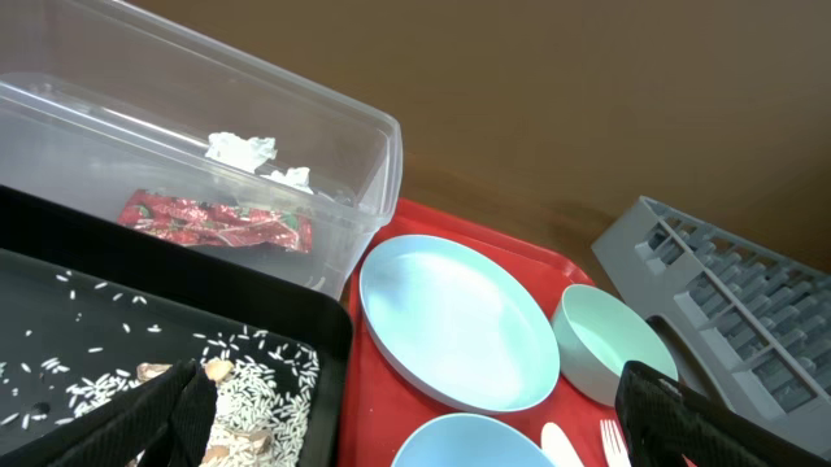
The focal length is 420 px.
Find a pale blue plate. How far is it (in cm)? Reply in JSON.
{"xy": [460, 328], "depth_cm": 36.4}
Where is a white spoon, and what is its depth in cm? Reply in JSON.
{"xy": [558, 448], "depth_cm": 29.6}
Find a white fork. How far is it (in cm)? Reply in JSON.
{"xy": [610, 433], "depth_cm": 33.0}
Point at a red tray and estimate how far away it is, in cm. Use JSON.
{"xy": [387, 409], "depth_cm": 27.6}
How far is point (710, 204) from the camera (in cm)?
68.7
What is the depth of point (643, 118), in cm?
59.6
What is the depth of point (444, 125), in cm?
58.8
